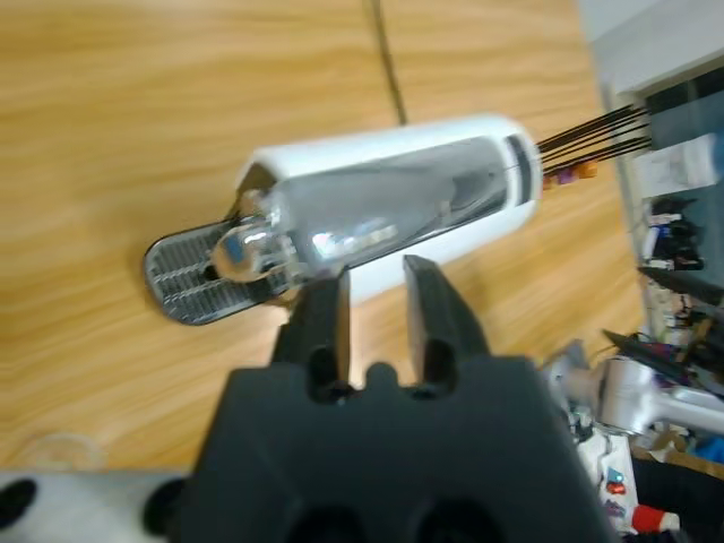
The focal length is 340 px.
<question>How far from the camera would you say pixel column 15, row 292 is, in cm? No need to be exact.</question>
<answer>The camera is 26 centimeters from pixel column 15, row 292.</answer>
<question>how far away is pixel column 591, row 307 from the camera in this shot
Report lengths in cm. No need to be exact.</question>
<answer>Close to 71 centimeters.</answer>
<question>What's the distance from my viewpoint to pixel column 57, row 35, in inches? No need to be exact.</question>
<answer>It's 10 inches away.</answer>
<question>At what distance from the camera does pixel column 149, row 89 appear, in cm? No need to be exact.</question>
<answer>30 centimeters or so.</answer>
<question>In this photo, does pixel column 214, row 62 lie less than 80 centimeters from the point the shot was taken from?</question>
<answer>yes</answer>
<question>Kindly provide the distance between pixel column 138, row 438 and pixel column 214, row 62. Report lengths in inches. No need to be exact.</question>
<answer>It comes to 14 inches.</answer>
